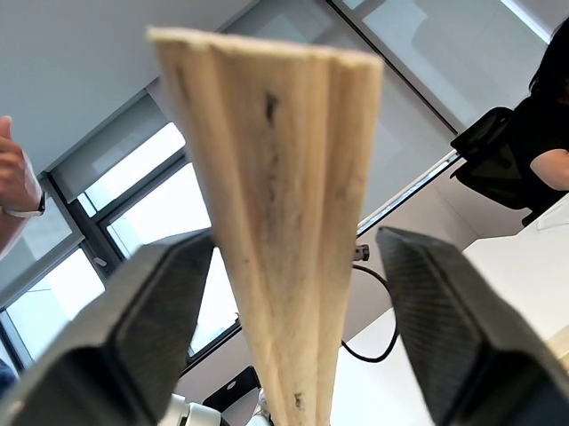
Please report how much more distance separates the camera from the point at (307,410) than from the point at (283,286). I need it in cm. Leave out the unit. 3.7
